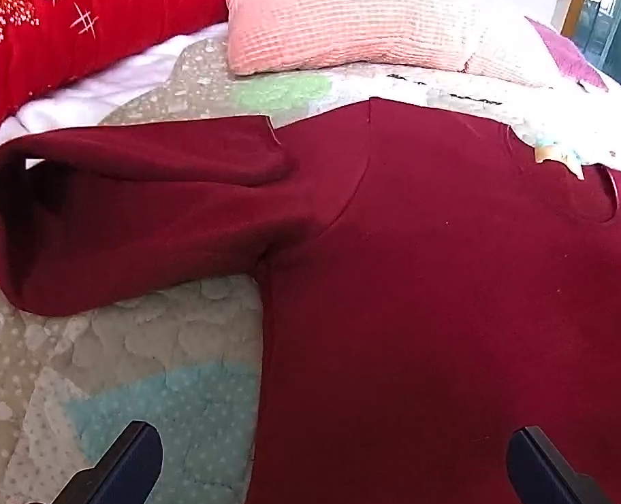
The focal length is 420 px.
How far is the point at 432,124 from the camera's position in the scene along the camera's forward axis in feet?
0.936

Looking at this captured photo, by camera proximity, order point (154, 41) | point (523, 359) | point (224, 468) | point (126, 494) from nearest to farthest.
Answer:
point (126, 494) → point (224, 468) → point (523, 359) → point (154, 41)

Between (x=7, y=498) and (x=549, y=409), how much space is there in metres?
0.211

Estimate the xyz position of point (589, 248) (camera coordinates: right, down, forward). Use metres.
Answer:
(0.170, -0.008, 0.218)

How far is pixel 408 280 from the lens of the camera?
0.596 ft

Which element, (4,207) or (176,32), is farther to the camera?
(176,32)

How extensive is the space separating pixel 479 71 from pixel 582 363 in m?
0.401

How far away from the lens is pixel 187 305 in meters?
0.177

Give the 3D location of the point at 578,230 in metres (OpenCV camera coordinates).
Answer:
(0.170, -0.020, 0.231)

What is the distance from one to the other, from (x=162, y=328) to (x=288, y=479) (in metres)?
0.083

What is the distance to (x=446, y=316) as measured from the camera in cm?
17.0

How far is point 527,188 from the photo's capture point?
0.843ft

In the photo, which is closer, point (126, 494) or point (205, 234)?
point (126, 494)

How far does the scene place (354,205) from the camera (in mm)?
214

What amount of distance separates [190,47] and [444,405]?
0.422 meters

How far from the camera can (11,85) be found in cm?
28.1

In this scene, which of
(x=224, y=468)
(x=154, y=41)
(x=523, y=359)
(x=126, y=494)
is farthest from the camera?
(x=154, y=41)

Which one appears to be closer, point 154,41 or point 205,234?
point 205,234

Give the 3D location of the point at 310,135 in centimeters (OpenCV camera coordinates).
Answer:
(-0.1, -7.6, 26.7)

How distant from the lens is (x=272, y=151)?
24.5 centimetres

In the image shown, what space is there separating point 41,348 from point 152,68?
36.2cm

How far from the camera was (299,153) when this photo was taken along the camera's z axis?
0.252m

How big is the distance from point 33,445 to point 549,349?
217 millimetres
